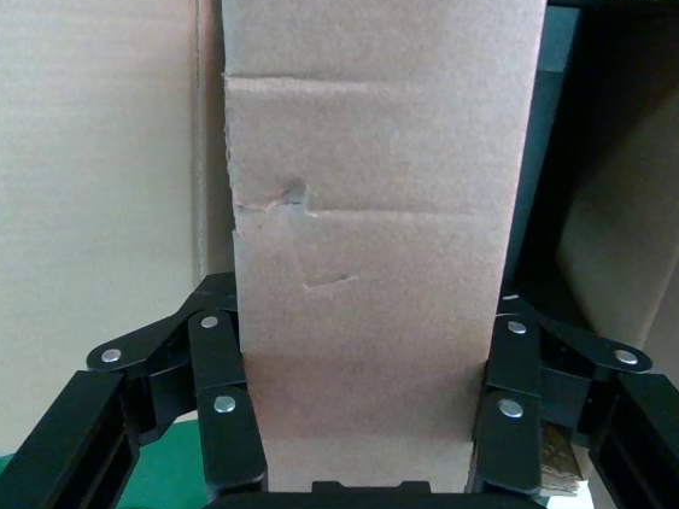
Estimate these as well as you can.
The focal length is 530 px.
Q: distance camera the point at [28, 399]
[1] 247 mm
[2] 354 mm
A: 2
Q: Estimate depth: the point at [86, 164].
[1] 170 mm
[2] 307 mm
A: 2
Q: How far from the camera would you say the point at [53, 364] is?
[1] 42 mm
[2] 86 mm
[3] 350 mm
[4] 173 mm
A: 3
